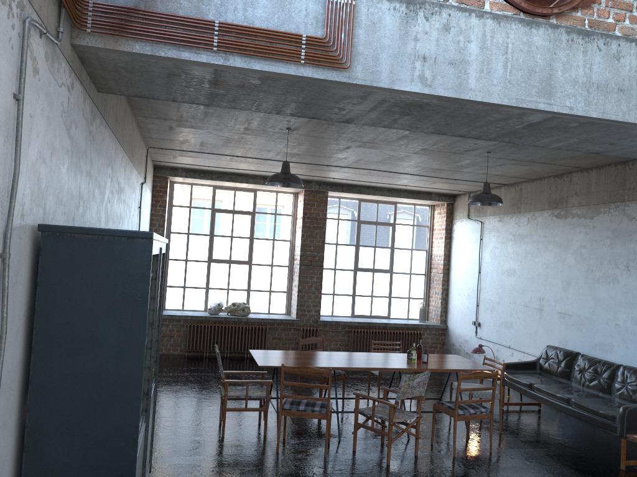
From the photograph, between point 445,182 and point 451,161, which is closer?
point 451,161

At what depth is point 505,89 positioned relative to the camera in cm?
405

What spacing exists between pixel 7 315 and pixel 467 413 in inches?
212

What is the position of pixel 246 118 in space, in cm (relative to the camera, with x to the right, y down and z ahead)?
(-90, -150, 689)

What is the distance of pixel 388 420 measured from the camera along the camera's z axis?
6.10 meters

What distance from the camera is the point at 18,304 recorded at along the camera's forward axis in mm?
2694

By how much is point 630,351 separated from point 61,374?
24.4 ft

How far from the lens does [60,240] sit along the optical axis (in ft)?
9.31

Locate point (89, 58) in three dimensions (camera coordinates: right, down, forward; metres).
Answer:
(-1.50, -1.18, 3.61)

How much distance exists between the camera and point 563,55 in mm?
4169

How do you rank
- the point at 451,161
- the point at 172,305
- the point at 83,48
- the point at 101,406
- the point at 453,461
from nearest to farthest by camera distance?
the point at 101,406, the point at 83,48, the point at 453,461, the point at 451,161, the point at 172,305

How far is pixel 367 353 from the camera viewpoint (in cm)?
783

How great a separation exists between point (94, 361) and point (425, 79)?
2.81 meters

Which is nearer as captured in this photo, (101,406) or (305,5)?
(101,406)

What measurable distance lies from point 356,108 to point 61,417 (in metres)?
2.99

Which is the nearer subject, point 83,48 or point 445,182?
point 83,48

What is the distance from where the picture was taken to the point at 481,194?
7.82 meters

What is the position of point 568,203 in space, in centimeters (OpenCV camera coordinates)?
(411, -58, 907)

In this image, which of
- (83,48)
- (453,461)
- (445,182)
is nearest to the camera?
(83,48)

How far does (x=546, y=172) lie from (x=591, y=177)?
0.87 meters

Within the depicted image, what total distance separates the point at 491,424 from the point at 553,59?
14.4 feet

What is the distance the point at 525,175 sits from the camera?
31.9 feet

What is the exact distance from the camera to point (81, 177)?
3.99 m
